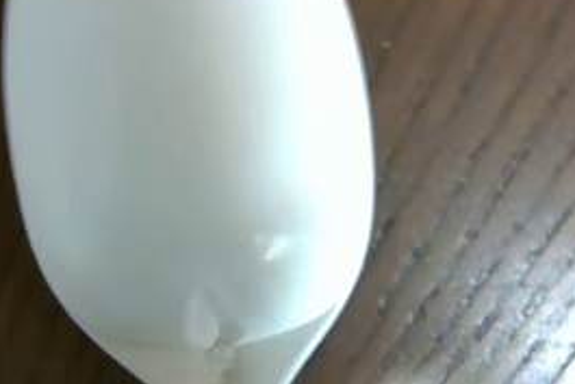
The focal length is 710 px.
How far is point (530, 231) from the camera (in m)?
0.079
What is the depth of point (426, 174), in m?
0.077
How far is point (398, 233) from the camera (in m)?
0.080
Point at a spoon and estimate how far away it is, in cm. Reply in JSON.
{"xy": [183, 70], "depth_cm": 7.2}
